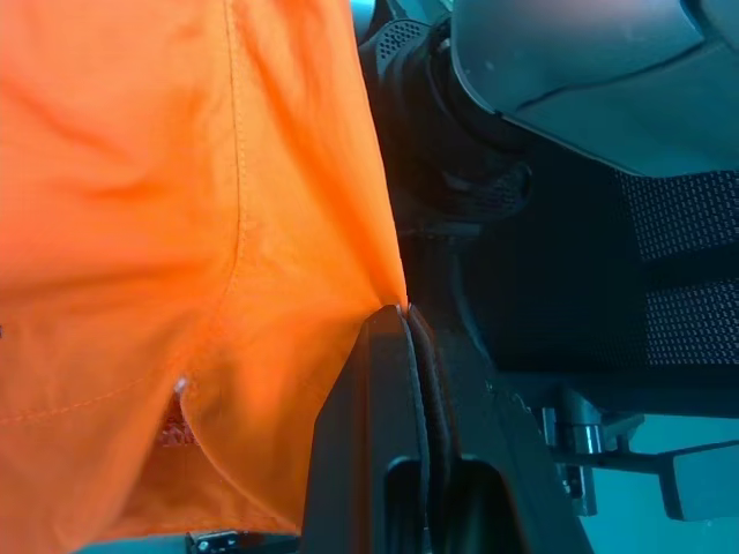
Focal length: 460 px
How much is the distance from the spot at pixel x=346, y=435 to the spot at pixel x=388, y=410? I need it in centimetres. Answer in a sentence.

The straight-line distance between the spot at pixel x=346, y=435 and the spot at pixel x=388, y=410 is 0.7cm.

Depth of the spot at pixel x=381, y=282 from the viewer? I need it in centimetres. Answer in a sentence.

From where the picture was taken, the spot at pixel x=381, y=282 is about 10.0cm away.

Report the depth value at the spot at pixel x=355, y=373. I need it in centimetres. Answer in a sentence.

The spot at pixel x=355, y=373 lies at roughly 7.6cm from the camera.

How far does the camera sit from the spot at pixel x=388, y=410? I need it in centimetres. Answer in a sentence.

Seen from the camera, the spot at pixel x=388, y=410 lies at a depth of 6.7cm.

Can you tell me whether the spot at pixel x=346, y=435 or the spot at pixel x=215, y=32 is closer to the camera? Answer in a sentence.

Of the spot at pixel x=346, y=435 and the spot at pixel x=215, y=32, nearest the camera position is the spot at pixel x=346, y=435.

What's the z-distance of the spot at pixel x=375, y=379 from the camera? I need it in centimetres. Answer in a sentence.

From the look of it, the spot at pixel x=375, y=379 is 7.2cm from the camera.

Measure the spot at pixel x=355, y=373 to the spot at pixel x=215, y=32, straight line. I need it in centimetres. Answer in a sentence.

The vector from the spot at pixel x=355, y=373 to the spot at pixel x=215, y=32 has a length of 8.7cm.

